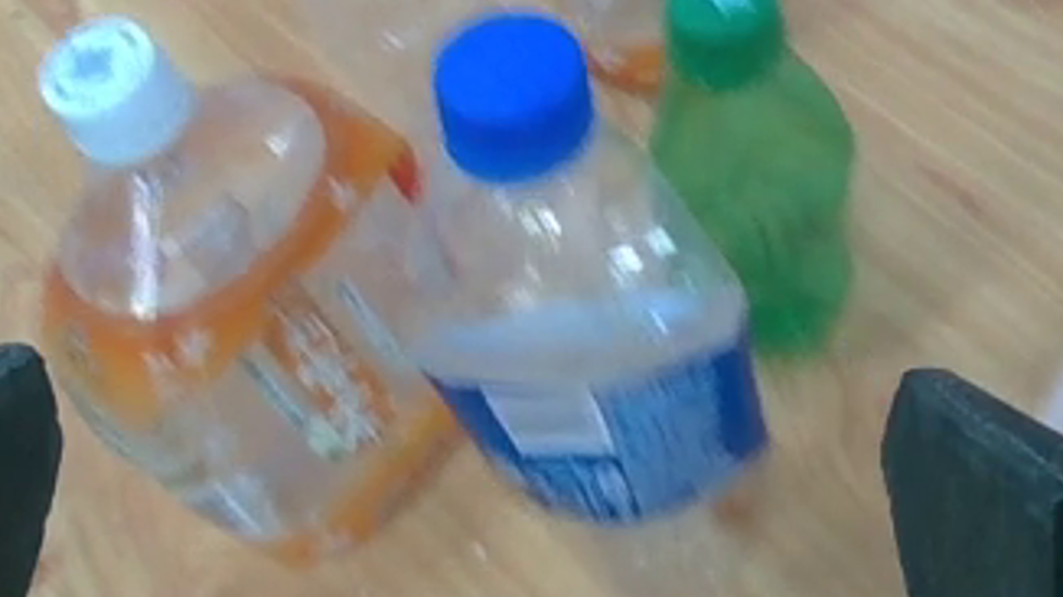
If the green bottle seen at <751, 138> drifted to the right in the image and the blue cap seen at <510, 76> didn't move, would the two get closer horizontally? no
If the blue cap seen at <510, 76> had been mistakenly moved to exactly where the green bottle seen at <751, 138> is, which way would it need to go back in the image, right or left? left
